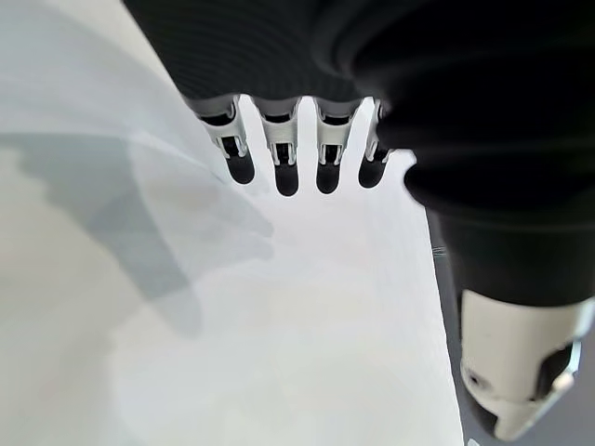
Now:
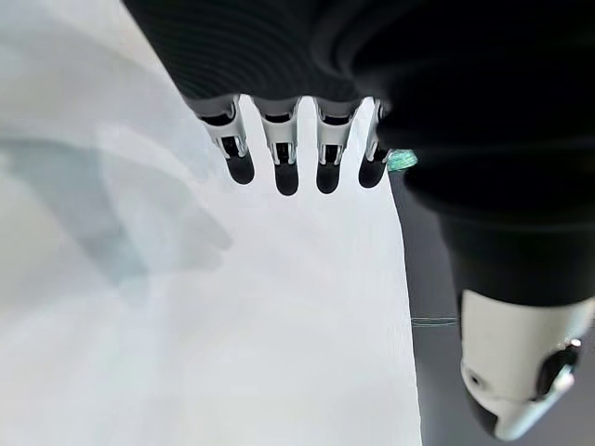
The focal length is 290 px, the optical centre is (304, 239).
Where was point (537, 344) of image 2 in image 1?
on the gripper
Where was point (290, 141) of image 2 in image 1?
on the gripper
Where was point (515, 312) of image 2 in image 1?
on the gripper
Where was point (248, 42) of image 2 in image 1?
on the gripper
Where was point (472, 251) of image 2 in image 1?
on the gripper
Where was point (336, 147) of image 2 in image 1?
on the gripper
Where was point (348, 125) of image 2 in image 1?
on the gripper
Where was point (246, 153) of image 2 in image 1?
on the gripper
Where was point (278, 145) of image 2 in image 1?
on the gripper
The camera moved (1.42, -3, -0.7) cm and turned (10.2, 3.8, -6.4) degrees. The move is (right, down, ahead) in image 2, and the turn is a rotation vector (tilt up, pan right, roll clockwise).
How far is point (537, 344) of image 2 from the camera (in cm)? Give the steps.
In image 1: it moves with the camera, so can't triangulate
Estimated depth ≈ 6.6 cm
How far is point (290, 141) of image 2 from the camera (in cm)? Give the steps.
In image 1: it moves with the camera, so can't triangulate
Estimated depth ≈ 14.4 cm
